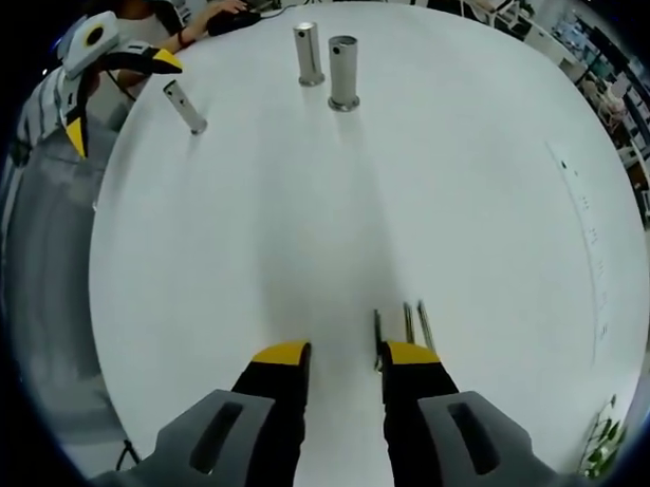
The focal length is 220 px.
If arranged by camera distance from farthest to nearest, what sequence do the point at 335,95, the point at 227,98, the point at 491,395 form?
the point at 227,98 > the point at 335,95 > the point at 491,395

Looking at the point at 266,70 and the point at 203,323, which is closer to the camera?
the point at 203,323

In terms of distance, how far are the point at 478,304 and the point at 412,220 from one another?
0.074 metres

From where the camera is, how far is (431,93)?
166 mm

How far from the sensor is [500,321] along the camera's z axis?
4.53 inches

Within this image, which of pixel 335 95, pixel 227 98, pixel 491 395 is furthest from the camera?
pixel 227 98

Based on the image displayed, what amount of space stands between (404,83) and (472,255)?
173 millimetres

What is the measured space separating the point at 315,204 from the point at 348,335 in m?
0.084

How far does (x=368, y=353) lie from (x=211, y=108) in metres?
0.258

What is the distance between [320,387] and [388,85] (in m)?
0.254

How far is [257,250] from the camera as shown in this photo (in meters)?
0.140

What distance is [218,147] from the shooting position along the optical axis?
0.539ft

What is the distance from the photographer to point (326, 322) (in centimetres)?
12.6

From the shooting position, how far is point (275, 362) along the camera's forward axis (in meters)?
0.086

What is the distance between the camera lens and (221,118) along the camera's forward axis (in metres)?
0.174

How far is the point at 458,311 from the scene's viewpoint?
0.121 m

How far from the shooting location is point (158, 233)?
5.91 inches

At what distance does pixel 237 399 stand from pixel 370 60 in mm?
294

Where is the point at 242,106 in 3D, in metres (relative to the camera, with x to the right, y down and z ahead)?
(-0.081, -0.131, 0.176)

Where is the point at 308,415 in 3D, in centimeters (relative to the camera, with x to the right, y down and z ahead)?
(-1.3, 11.0, 11.2)

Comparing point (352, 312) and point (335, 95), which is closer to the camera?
point (352, 312)

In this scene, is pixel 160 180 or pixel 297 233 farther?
pixel 160 180

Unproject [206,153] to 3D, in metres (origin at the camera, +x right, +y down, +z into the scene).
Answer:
(-0.103, -0.077, 0.164)
